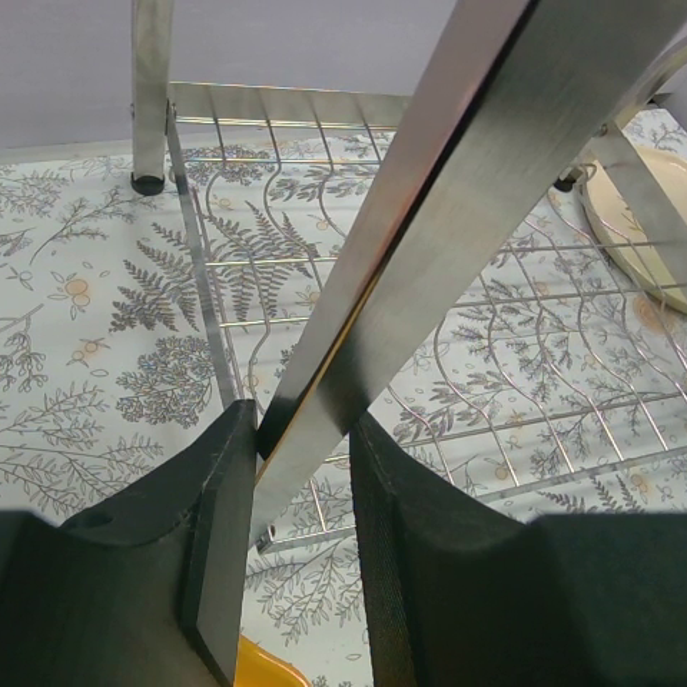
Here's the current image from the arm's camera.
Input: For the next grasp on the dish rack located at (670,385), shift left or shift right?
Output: Right
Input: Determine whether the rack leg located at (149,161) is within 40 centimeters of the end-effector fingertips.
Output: Yes
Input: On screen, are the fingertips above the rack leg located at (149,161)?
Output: No
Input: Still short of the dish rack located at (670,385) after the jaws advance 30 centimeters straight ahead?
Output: No
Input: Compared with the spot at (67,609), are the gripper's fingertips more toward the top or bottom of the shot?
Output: Top
